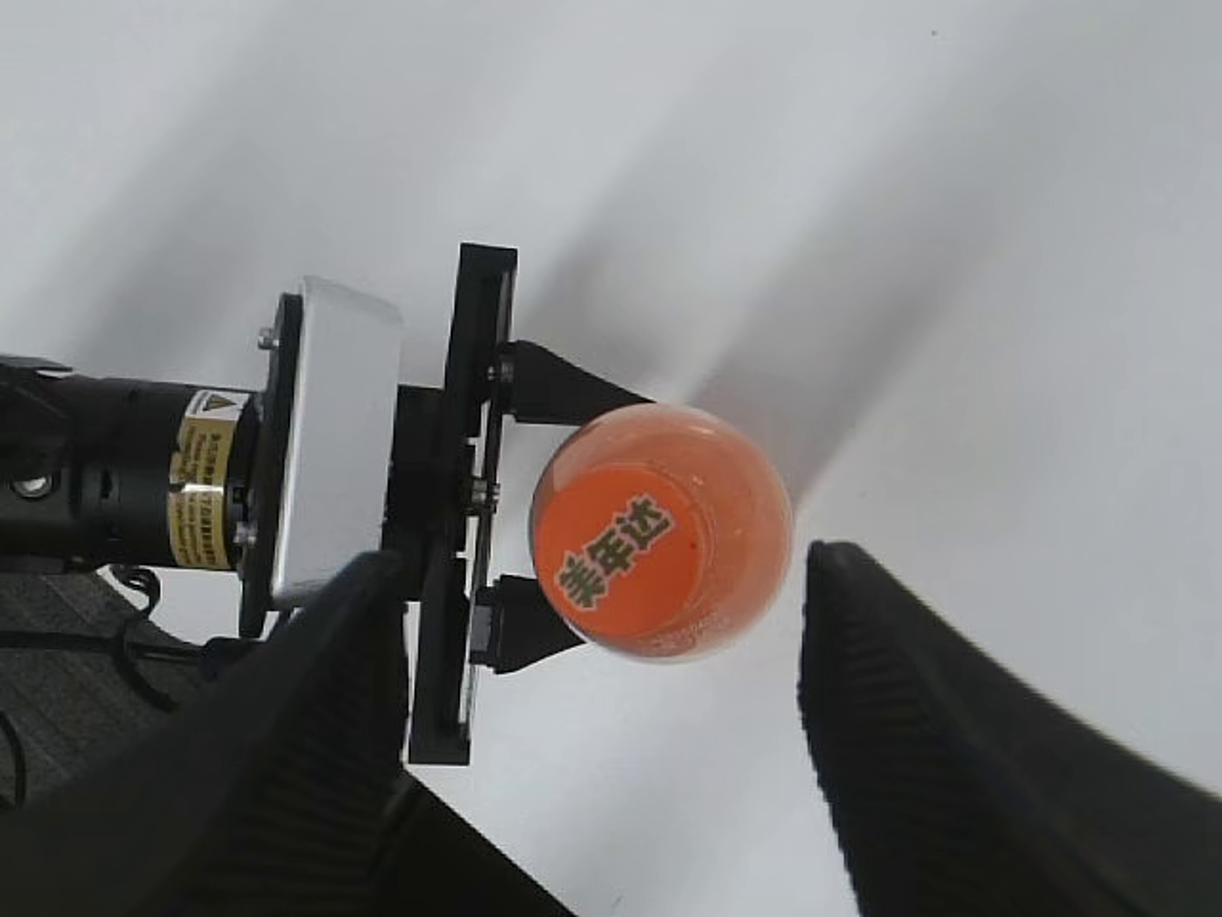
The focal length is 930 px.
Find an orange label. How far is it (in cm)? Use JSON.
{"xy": [621, 533], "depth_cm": 16.3}
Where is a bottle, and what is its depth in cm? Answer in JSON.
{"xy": [659, 511], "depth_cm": 16.3}
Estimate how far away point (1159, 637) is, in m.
0.37
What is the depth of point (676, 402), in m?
0.41
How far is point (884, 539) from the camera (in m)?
0.39
